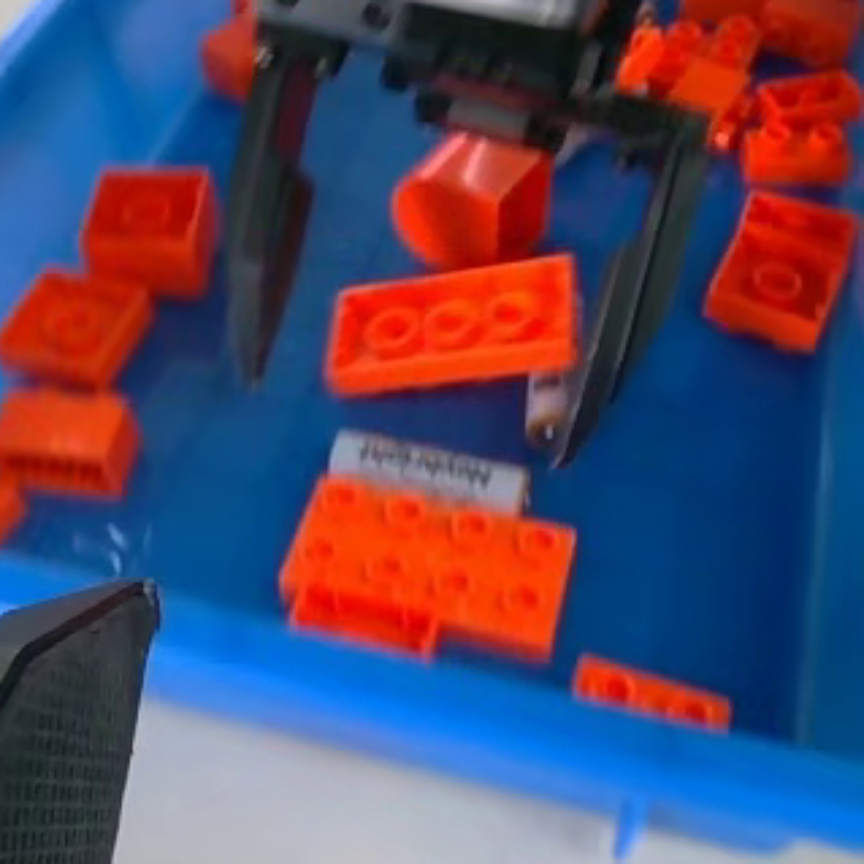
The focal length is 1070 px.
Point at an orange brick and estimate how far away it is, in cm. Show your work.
Location: (488, 323)
Edge pixels: (332, 342), (574, 311)
Size in the image = √((574 - 332)² + (342 - 311)²) = 244 px
Real size ≈ 5.9 cm
Distance = focal length · real size / size in the image = 1070 · 5.9 / 244 = 25.9 cm
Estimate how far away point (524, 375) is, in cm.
27.0
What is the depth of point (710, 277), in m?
0.291
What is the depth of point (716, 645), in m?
0.231
